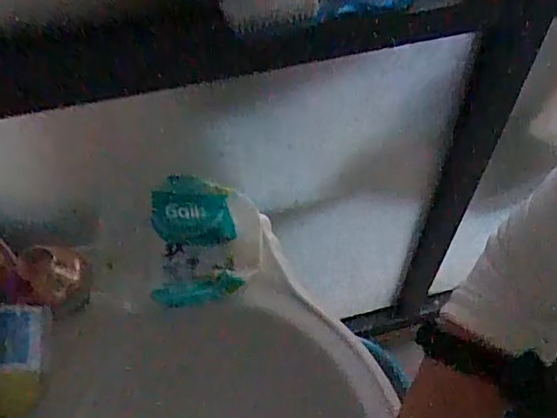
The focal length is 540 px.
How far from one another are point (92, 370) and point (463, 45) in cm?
51.1

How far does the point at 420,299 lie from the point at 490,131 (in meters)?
0.58

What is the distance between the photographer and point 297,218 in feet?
2.67

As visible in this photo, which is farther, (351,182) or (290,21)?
(351,182)

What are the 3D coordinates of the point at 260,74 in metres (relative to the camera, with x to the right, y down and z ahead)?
(-0.014, -0.122, 0.522)

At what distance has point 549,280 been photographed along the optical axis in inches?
13.58

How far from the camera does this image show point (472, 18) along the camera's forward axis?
504 millimetres

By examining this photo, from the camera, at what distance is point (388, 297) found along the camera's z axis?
117.2 cm

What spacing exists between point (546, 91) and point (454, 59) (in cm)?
15.0

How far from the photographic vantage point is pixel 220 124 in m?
0.60

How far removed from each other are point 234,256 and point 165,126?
5.96 inches

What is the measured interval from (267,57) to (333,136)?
0.648ft

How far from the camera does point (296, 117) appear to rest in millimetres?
616

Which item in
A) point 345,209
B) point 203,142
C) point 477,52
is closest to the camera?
point 477,52

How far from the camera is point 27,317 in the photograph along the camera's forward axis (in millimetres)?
489

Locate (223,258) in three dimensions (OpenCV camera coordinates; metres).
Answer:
(-0.059, 0.055, 0.604)

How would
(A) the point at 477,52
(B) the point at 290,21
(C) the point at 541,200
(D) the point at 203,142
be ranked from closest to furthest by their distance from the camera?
(C) the point at 541,200, (B) the point at 290,21, (A) the point at 477,52, (D) the point at 203,142

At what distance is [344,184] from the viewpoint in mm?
779

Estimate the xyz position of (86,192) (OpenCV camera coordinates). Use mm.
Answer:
(-213, -16, 658)

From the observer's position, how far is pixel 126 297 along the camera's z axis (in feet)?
1.90

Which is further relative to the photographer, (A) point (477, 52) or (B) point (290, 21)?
(A) point (477, 52)

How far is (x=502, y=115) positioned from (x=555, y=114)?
76 millimetres

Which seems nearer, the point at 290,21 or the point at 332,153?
the point at 290,21
